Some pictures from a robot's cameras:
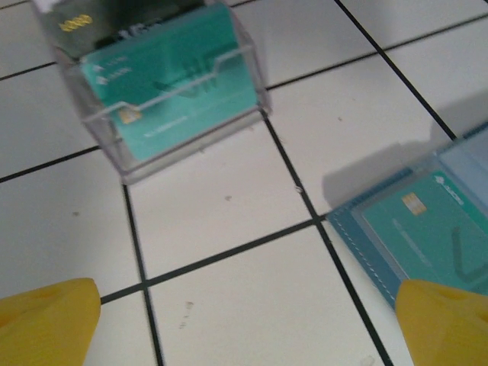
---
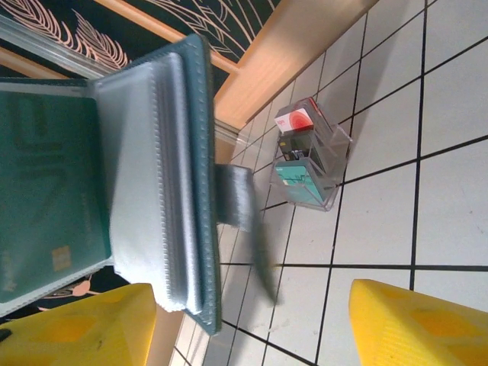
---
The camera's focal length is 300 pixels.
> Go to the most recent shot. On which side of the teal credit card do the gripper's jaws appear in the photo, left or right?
right
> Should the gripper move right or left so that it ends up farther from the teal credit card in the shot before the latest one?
right
